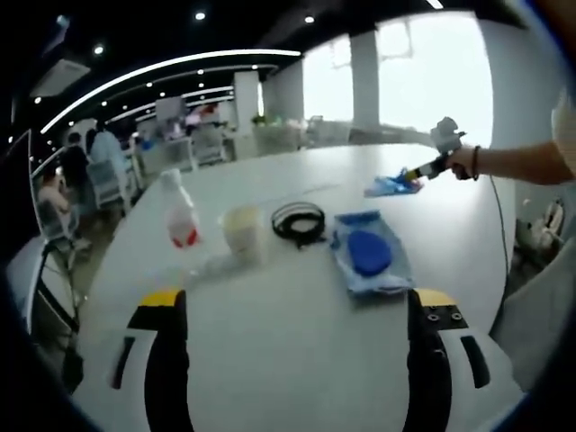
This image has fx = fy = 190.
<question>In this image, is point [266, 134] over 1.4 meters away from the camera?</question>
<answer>Yes</answer>
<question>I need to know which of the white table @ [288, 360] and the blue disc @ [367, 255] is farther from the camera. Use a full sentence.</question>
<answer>Of the two, the white table @ [288, 360] and the blue disc @ [367, 255], the farther is the blue disc.</answer>
